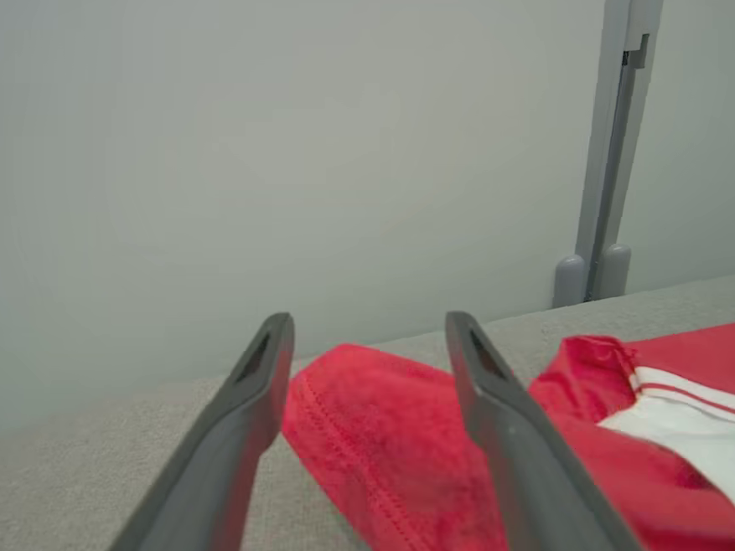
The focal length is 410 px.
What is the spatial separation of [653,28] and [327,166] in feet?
1.292

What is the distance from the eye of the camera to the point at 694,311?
27.8cm

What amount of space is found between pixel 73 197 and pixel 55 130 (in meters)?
0.070

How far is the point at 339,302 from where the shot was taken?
21.98 inches

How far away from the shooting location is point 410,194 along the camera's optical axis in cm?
49.9

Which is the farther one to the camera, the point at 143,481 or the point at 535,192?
the point at 535,192

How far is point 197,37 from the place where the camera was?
0.398 metres

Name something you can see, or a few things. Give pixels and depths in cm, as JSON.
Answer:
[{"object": "grey metal post", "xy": [611, 144], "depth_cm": 50.7}, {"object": "plain pale wall", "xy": [178, 144], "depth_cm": 44.1}]

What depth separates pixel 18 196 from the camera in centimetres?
44.3

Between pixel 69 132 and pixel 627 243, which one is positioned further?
pixel 627 243

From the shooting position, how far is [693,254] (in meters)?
0.610

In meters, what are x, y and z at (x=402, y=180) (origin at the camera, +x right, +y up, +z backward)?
(0.043, 0.112, -0.490)

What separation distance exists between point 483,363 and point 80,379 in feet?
2.127

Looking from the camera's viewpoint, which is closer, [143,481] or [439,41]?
[143,481]

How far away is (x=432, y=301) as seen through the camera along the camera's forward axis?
0.580 metres

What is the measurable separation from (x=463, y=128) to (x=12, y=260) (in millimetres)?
541

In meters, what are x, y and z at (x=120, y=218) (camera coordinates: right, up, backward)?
(-0.278, 0.064, -0.469)

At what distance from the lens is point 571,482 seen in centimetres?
6.0
